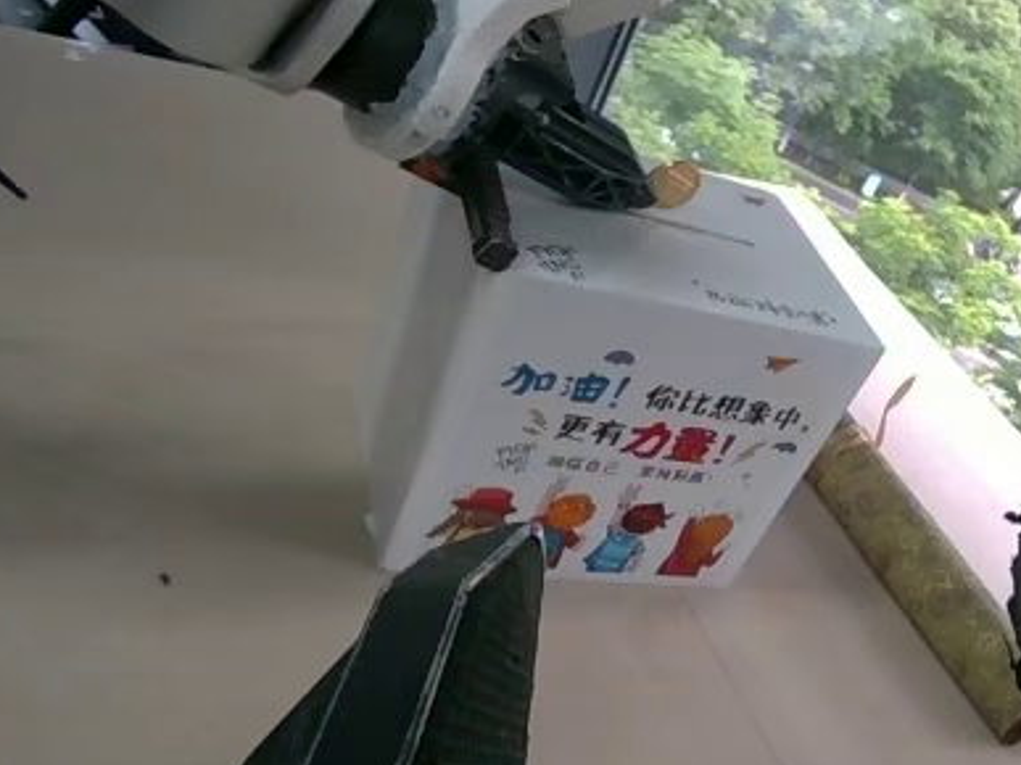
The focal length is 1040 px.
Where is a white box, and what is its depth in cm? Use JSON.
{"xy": [634, 389], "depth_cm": 44.6}
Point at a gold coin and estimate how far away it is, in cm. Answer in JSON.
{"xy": [676, 180], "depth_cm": 48.4}
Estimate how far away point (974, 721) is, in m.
0.539
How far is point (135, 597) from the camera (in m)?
0.365
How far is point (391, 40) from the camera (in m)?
0.347
